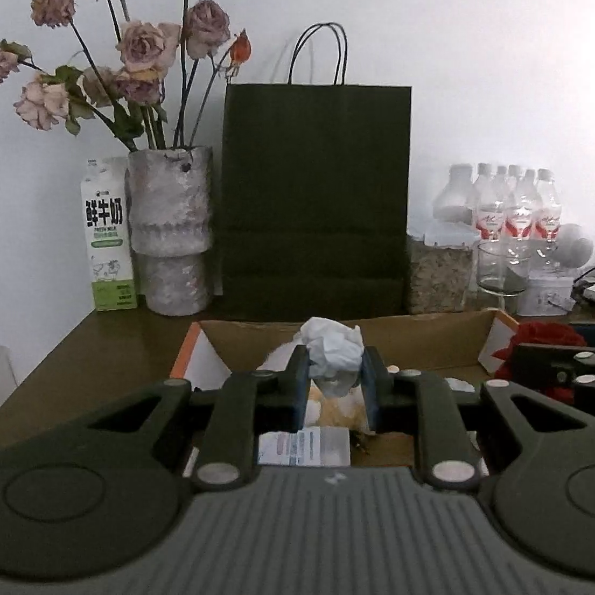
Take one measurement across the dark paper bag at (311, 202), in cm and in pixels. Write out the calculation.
Actual size ≈ 25.5 cm
Edges: (219, 201), (408, 205)
Apparent size = √((408 − 219)² + (205 − 201)²) = 189 px
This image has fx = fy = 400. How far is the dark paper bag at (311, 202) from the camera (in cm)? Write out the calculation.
Depth = focal length × actual size ÷ apparent size = 400 × 25.5 ÷ 189 = 54.0 cm
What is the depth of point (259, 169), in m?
0.520
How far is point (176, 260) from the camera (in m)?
0.545
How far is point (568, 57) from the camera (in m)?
0.611
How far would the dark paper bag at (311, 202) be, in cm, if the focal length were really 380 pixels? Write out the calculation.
Depth = focal length × actual size ÷ apparent size = 380 × 25.5 ÷ 189 = 51.3 cm
